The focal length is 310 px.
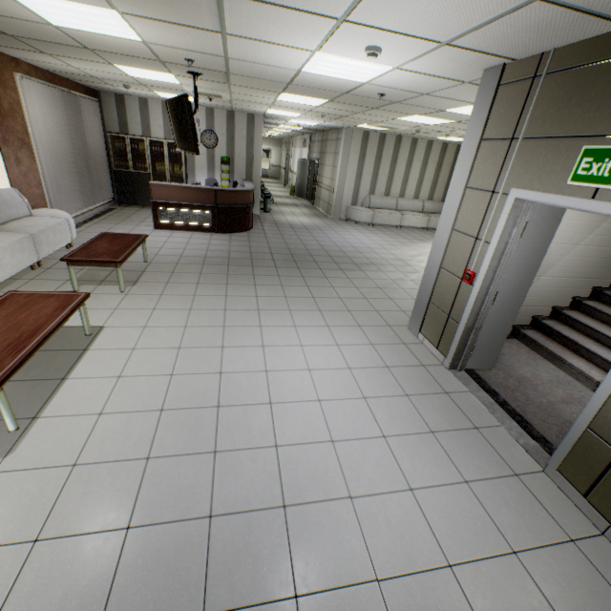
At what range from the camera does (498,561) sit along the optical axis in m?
2.00

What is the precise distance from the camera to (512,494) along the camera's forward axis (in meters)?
2.45

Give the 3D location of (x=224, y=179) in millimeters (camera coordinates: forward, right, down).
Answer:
(11055, -2919, -4577)

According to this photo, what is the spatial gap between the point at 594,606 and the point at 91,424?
3.73 metres

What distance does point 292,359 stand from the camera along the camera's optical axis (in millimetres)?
3727

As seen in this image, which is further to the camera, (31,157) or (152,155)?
(152,155)

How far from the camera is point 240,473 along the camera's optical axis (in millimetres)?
2352

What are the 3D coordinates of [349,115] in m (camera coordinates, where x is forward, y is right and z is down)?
(7.86, 1.14, -4.90)

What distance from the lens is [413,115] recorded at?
675cm

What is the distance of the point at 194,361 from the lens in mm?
3488

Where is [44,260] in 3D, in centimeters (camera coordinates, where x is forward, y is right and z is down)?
(560, -479, -83)

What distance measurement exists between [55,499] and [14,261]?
420 cm

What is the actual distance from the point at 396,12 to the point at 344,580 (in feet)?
13.0

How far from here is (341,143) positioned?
1148cm

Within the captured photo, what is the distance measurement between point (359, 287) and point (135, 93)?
28.5 ft

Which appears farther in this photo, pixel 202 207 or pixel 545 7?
pixel 202 207

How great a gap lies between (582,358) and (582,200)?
287 cm

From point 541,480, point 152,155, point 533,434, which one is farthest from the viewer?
point 152,155

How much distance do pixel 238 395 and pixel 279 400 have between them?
16.4 inches

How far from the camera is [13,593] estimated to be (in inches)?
63.7

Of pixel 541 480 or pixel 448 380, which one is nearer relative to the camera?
pixel 541 480

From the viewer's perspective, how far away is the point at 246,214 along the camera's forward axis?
8.95 meters

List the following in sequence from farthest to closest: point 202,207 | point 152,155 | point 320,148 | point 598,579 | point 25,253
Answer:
1. point 320,148
2. point 152,155
3. point 202,207
4. point 25,253
5. point 598,579
